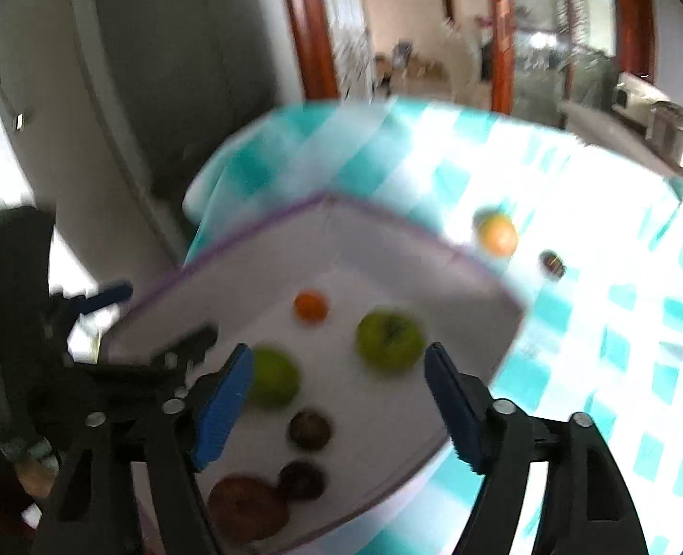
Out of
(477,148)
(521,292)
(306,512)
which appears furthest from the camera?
(477,148)

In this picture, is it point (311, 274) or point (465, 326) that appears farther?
point (311, 274)

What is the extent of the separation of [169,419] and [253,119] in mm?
897

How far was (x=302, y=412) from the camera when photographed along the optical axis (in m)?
0.238

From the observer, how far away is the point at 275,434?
247 mm

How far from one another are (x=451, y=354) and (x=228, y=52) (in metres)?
0.841

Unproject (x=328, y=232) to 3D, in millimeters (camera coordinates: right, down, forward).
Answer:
(-16, -55, 349)

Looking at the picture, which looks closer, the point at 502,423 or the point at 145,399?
the point at 502,423

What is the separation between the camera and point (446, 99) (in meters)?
3.190

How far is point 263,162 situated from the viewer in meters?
0.292

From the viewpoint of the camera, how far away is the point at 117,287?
0.186m

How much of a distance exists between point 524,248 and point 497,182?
104 millimetres

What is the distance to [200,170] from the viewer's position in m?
0.559

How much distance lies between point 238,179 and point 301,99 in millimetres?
864

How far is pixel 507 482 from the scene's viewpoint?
0.045 m

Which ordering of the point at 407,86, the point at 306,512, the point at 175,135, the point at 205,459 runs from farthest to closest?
the point at 407,86 > the point at 175,135 > the point at 306,512 > the point at 205,459

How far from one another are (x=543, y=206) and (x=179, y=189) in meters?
0.637

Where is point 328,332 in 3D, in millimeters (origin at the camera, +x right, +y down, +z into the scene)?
(-15, 62, 321)

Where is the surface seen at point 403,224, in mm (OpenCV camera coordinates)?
(57, -50, 264)

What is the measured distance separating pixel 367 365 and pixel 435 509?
162 millimetres

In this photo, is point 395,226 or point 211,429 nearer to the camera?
point 211,429

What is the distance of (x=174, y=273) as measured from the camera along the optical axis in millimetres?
258

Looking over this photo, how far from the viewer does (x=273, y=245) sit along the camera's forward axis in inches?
12.47
